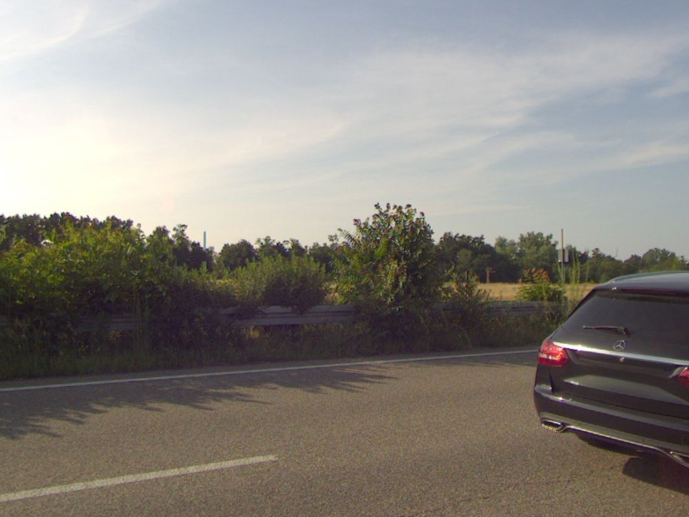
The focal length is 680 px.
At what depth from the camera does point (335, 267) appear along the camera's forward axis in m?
12.0

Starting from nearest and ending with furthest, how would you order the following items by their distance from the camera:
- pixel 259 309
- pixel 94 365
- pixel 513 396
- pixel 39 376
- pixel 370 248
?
pixel 513 396 < pixel 39 376 < pixel 94 365 < pixel 259 309 < pixel 370 248

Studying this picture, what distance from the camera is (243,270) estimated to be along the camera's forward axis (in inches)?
447

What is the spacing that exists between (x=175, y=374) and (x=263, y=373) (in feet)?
3.58

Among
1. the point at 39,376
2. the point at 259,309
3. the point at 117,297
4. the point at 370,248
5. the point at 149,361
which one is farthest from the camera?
the point at 370,248

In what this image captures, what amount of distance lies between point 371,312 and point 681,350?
807 centimetres

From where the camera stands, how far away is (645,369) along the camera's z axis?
12.4 feet

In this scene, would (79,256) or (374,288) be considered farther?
(374,288)

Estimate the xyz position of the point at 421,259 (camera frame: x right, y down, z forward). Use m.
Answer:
(1.38, 0.02, 12.64)

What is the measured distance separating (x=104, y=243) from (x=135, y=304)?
0.97m

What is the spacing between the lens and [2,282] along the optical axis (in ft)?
28.9

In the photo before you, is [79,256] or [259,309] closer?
[79,256]

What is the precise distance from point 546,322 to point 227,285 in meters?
7.52

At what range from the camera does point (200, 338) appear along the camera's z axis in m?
10.0

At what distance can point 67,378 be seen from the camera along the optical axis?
25.3 feet

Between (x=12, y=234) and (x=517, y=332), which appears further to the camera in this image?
(x=12, y=234)

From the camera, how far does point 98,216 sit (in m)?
9.99

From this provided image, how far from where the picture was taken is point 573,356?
145 inches

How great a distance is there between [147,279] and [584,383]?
25.0ft

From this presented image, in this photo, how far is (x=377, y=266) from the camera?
39.0ft

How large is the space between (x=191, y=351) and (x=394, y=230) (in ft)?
15.2

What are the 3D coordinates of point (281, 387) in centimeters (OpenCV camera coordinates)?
(-73, 141, 771)

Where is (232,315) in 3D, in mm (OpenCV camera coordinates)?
(-1813, 873, 10771)
